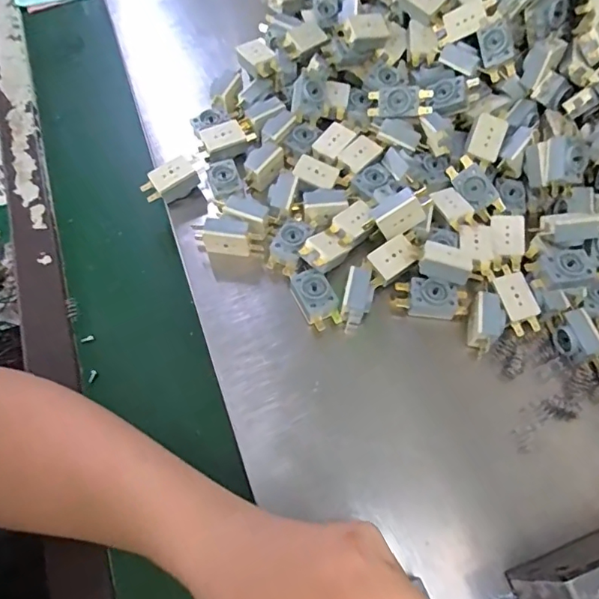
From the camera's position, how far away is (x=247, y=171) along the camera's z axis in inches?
17.17

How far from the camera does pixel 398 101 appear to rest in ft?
1.50

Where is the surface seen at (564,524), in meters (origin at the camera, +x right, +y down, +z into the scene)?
(0.178, 0.150, 0.323)

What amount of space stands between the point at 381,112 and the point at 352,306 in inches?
8.22

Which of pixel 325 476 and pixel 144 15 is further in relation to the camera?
pixel 144 15

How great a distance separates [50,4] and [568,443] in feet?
2.47

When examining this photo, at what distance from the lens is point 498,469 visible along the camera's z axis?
0.34 metres

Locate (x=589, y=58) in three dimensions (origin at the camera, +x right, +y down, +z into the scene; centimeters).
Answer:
(24.4, -20.2, 40.5)

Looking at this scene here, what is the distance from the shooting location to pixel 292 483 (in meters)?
0.34

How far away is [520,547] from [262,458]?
0.18 metres

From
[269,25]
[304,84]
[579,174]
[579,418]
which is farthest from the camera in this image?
[269,25]

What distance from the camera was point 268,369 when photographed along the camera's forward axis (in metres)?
0.38

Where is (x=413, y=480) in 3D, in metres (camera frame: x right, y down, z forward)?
(0.079, 0.125, 0.337)

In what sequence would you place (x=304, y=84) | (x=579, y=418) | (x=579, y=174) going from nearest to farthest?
(x=579, y=418) → (x=579, y=174) → (x=304, y=84)

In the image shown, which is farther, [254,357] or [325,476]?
[254,357]

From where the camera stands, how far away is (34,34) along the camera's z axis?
62.0cm

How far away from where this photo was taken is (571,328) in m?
0.37

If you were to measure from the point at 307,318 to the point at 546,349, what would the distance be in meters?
0.19

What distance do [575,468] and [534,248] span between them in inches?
6.85

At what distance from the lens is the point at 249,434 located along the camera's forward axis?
0.35m

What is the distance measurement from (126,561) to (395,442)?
196 mm

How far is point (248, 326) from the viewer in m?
0.39

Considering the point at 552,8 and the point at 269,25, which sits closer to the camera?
the point at 552,8
